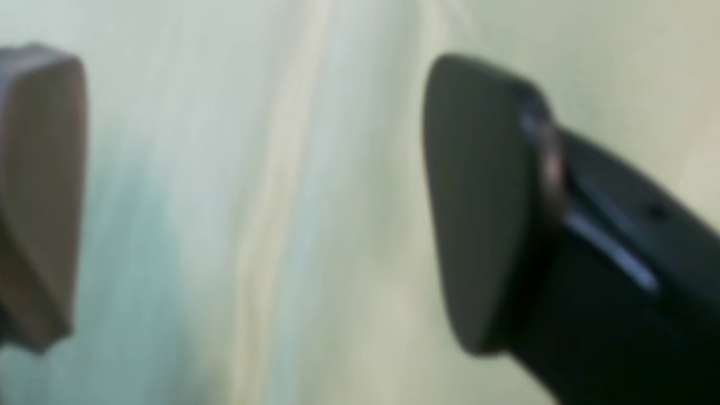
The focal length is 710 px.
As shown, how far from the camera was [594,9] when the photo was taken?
0.233 meters

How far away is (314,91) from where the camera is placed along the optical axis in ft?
0.682

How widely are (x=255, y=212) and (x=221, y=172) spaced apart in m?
0.015

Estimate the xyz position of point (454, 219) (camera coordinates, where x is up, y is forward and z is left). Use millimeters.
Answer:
(-2, 103, -13)

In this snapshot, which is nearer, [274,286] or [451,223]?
[451,223]

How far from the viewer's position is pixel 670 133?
0.220 meters

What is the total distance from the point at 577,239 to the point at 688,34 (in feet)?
0.600

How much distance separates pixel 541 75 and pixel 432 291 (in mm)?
77

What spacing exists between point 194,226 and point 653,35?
15.4 cm

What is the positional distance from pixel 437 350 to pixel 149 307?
0.244 ft

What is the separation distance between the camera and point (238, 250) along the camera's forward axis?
188 mm

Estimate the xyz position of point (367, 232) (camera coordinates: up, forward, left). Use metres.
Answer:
(-0.008, 0.195, -0.001)

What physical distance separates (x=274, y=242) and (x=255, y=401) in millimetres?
41

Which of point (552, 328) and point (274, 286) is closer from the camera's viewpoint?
point (552, 328)

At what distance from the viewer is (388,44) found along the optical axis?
21.8 centimetres

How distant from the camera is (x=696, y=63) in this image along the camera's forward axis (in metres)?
0.230

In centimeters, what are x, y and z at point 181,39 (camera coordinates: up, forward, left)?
(5.0, 20.8, 5.5)

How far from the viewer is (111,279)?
0.180 meters

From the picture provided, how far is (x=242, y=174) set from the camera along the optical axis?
0.195 meters

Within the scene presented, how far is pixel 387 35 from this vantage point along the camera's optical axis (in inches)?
8.62
